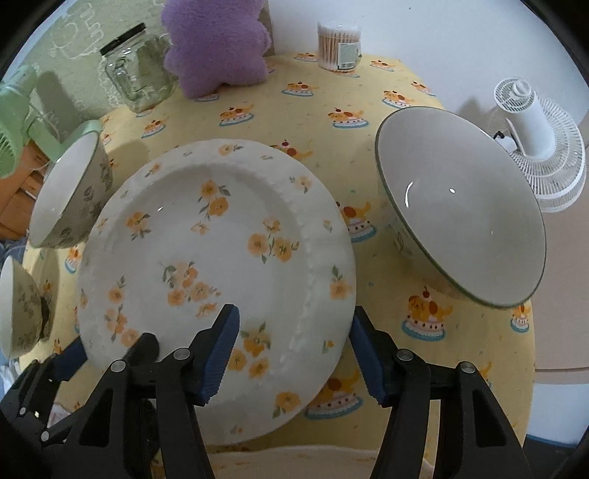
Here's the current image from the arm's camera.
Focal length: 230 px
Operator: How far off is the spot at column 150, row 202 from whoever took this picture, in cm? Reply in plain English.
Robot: Measured from the camera, the spot at column 150, row 202 is 14.5cm away.
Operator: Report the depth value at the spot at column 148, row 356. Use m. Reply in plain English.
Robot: Along the camera's viewing axis, the spot at column 148, row 356 is 0.105m out.
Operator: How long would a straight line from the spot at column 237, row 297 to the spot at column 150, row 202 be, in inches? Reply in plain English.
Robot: A string stretched from the spot at column 237, row 297 to the spot at column 150, row 202 would measure 3.9in.
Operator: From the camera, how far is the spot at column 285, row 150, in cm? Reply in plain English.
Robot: In this image, the depth of the spot at column 285, row 150 is roughly 17.9cm.
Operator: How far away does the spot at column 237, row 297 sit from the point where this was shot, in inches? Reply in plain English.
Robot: The range from the camera to the spot at column 237, row 297 is 5.2in.
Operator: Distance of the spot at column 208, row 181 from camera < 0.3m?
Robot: Yes
